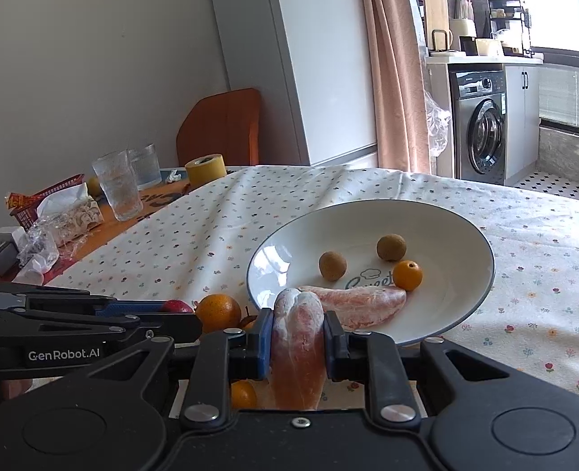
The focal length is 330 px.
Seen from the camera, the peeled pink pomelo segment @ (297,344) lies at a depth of 11.2 cm.
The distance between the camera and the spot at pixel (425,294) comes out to 25.5 cm.
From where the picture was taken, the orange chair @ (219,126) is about 126.5 cm away.
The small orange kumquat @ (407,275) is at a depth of 25.9 cm.
